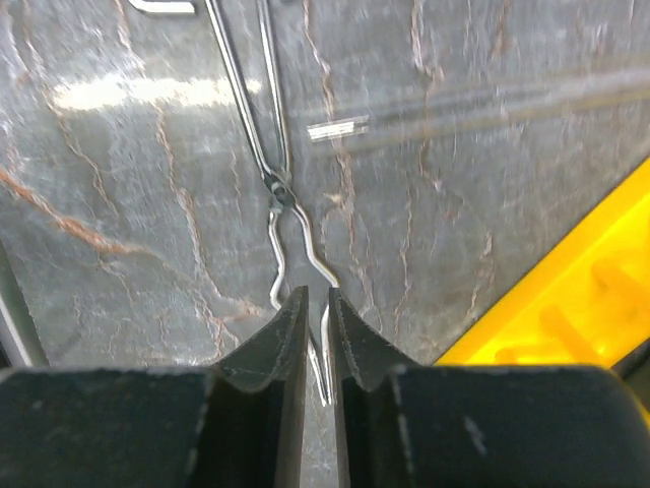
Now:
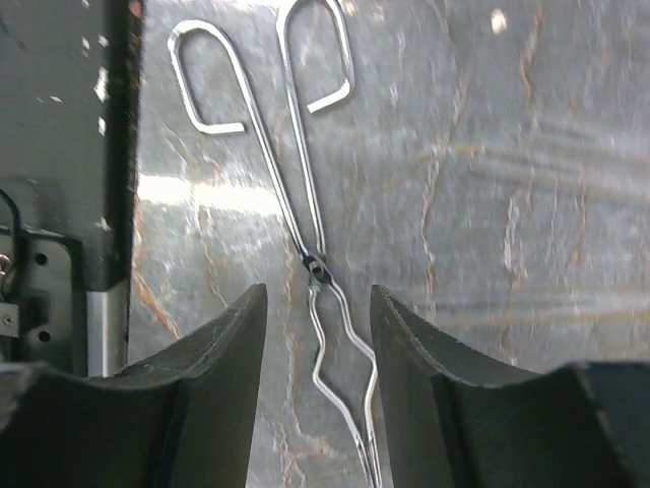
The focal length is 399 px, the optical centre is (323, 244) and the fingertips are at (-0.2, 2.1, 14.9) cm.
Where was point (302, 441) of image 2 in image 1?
[225, 305]
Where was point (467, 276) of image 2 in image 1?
[372, 85]
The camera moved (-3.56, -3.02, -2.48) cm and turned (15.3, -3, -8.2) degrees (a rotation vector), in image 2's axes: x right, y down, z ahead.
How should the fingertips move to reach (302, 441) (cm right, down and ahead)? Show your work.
In image 1: (225, 305)
Lens distortion: small
With the camera's turn undone = (225, 305) rotated by (-15.3, 3, 8.2) degrees = (224, 405)
Parallax in x = 224 - 302 = -78 px
Pixels from centre = 224 - 323 = -99 px
Depth = (focal length * move right - pixels from centre * move ahead) / parallax = (399 * (-3.56) - (-99) * (-2.48)) / (-78) = (-1420.44 - 245.52) / (-78) = -1665.96 / (-78) = 21.4 cm
Right of the camera = (x - centre x) * depth / focal length = (302 - 323) * 21.4 / 399 = -1.1 cm
Down from the camera = (y - centre y) * depth / focal length = (441 - 244) * 21.4 / 399 = 10.6 cm
From the fingertips = (right, down, depth) - fingertips = (-1.1, 10.6, 21.4) - (-0.2, 2.1, 14.9) = (-0.9, 8.5, 6.5) cm
Between the fingers? no
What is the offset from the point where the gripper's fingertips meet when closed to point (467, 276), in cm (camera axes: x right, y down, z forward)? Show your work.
In image 1: (372, 85)
Lens distortion: small
With the camera's turn undone = (372, 85) rotated by (-15.3, 3, 8.2) degrees = (403, 207)
Parallax in y = 207 - 276 = -69 px
Pixels from centre = 207 - 244 = -37 px
Depth = (focal length * move down - pixels from centre * move ahead) / parallax = (399 * (-3.02) - (-37) * (-2.48)) / (-69) = (-1204.98 - 91.76) / (-69) = -1296.74 / (-69) = 18.8 cm
Right of the camera = (x - centre x) * depth / focal length = (467 - 323) * 18.8 / 399 = 6.8 cm
Down from the camera = (y - centre y) * depth / focal length = (276 - 244) * 18.8 / 399 = 1.5 cm
From the fingertips = (right, down, depth) - fingertips = (6.8, 1.5, 18.8) - (-0.2, 2.1, 14.9) = (7.0, -0.6, 3.9) cm
Between the fingers? no
